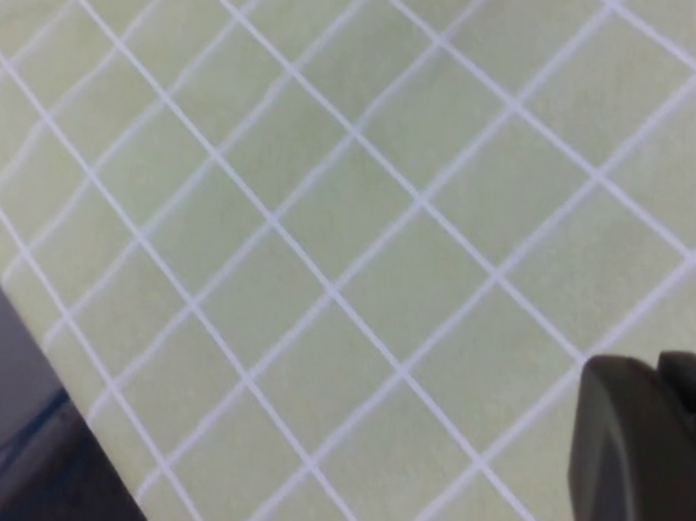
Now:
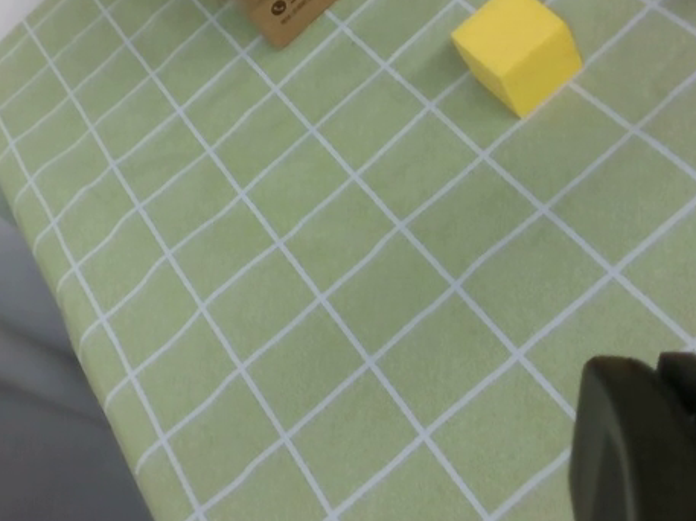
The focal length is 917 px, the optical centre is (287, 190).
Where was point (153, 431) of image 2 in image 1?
[55, 308]
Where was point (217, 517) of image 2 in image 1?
[130, 389]
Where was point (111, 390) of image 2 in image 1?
[6, 268]
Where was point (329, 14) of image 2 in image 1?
out of view
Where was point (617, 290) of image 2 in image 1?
[519, 123]
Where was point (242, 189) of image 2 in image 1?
[119, 38]
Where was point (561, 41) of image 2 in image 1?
out of view
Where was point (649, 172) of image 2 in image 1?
out of view
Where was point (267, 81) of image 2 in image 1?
out of view
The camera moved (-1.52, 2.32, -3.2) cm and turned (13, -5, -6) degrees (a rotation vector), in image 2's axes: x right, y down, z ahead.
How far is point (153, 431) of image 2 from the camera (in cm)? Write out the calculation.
In image 1: (55, 308)
Lens distortion: small
Without the rotation = (55, 308) rotated by (-13, 5, 6) degrees = (106, 503)
Shift in y = 503 - 431 = 72 px
Pixels from centre = 503 - 190 = 313 px
Depth = (focal length * move down - pixels from centre * move ahead) / shift = (917 * 2.32 - 313 * (-3.2)) / 72 = (2127.44 - (-1001.6)) / 72 = 3129.04 / 72 = 43.5 cm
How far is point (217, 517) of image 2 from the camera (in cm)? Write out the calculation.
In image 1: (130, 389)
Lens distortion: small
Without the rotation = (130, 389) rotated by (-13, 5, 6) degrees = (170, 603)
Shift in y = 603 - 517 = 86 px
Pixels from centre = 603 - 190 = 413 px
Depth = (focal length * move down - pixels from centre * move ahead) / shift = (917 * 2.32 - 413 * (-3.2)) / 86 = (2127.44 - (-1321.6)) / 86 = 3449.04 / 86 = 40.1 cm
